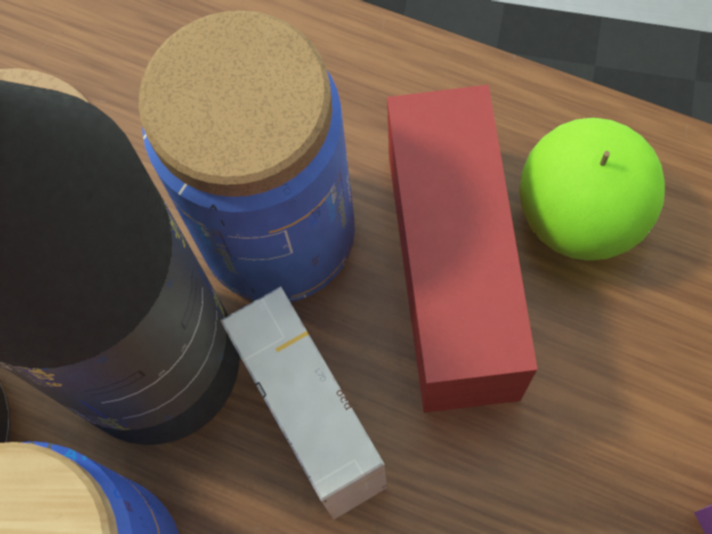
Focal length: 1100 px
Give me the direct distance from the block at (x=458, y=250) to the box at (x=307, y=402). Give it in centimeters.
8.6
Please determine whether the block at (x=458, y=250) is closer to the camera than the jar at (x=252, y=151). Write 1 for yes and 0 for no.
0
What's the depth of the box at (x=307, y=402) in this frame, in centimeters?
40.1
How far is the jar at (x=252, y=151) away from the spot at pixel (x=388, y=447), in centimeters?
16.5
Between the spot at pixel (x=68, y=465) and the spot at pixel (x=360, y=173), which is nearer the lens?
spot at pixel (x=68, y=465)
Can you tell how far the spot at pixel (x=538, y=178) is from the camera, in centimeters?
45.6
